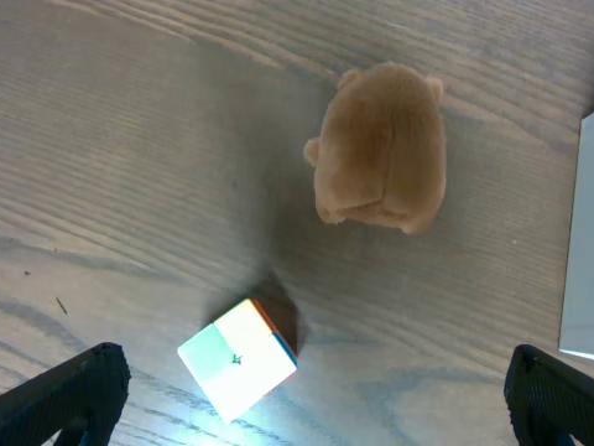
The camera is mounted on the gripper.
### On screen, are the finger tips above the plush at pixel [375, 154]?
No.

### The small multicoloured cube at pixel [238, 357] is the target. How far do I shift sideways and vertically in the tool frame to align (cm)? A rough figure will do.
4 cm left, 9 cm down.

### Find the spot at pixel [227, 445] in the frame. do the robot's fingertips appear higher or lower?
Higher.

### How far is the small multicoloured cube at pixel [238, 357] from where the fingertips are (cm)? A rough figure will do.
14 cm.

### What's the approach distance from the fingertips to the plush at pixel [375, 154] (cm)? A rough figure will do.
15 cm.

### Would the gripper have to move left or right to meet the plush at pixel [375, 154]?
Right.

